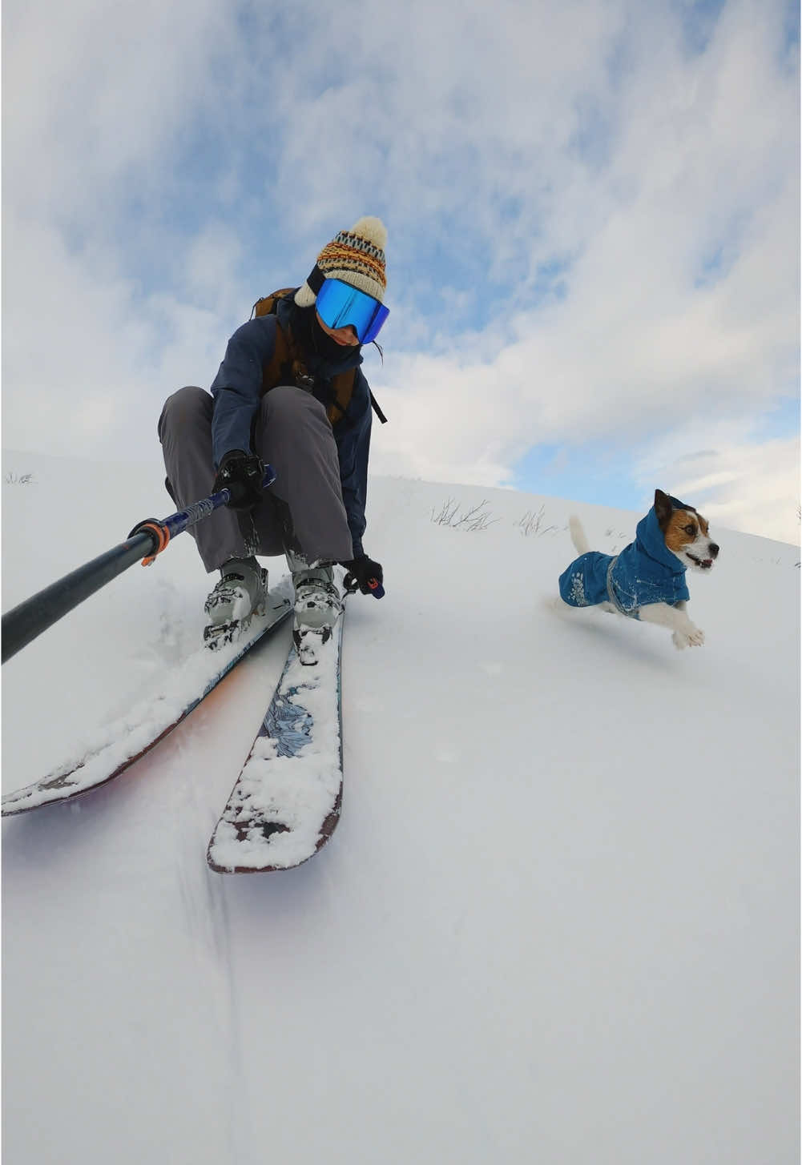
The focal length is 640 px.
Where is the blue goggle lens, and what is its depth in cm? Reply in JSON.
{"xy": [350, 309], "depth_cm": 162.6}
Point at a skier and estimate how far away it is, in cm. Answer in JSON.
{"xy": [292, 433], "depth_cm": 154.0}
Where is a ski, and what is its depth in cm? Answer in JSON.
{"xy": [288, 768], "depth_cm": 104.2}
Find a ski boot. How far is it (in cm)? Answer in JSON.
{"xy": [314, 608], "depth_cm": 148.3}
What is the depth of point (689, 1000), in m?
0.811
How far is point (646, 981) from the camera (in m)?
0.824
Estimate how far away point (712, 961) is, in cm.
85.1
